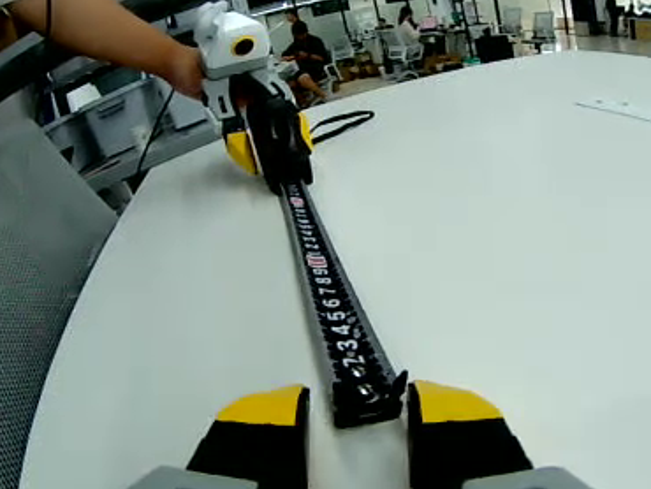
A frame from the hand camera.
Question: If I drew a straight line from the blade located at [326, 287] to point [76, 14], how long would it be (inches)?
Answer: 17.6 in

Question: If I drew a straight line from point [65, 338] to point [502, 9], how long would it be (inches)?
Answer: 257.1 in

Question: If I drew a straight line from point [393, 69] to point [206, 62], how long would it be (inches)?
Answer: 201.7 in

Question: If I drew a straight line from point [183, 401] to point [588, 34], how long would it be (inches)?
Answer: 280.0 in

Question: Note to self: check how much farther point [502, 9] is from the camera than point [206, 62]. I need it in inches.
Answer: 166.5 in

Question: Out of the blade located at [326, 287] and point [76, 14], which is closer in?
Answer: The blade located at [326, 287]

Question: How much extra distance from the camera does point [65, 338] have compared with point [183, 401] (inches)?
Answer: 2.6 in

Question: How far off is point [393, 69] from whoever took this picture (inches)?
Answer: 189.3 in

